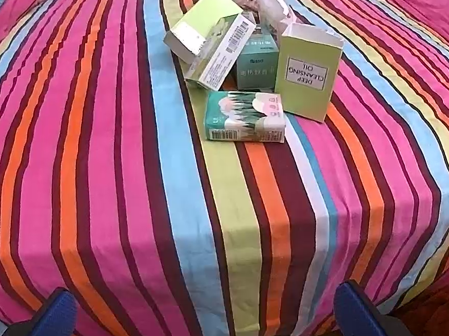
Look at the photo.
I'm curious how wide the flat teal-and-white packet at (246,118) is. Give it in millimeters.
approximately 70 millimeters
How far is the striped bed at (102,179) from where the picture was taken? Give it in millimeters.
approximately 268 millimeters
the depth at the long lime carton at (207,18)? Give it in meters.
approximately 0.313 meters
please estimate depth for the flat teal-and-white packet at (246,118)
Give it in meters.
approximately 0.264 meters
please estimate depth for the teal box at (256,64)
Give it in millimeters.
approximately 302 millimeters
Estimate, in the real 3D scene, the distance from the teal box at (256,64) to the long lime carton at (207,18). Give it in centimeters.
approximately 8.3 centimeters
